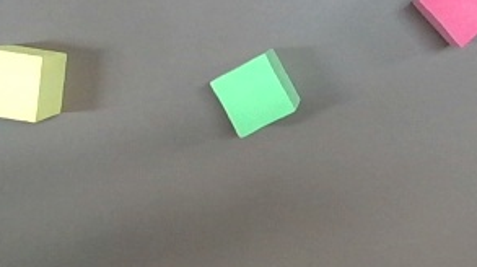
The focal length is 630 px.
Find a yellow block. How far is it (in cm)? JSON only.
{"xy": [18, 78], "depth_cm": 58.8}
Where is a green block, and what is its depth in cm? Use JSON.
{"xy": [258, 95], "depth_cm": 57.6}
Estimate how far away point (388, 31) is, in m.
0.627
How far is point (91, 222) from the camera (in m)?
0.660
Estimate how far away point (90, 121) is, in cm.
64.9
